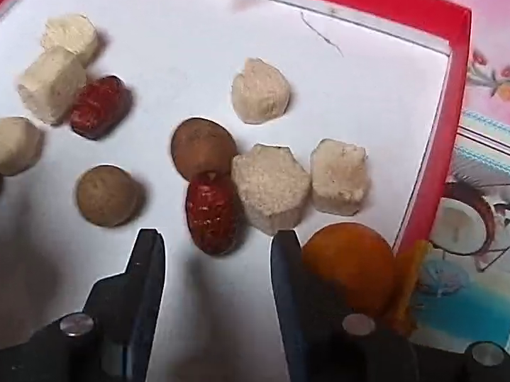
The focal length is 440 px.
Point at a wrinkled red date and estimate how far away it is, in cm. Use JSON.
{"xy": [101, 105], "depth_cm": 17.4}
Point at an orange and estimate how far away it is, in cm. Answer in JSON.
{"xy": [346, 255], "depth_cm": 11.4}
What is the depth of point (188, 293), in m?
0.140
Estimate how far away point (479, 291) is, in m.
0.125
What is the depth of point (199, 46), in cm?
20.7
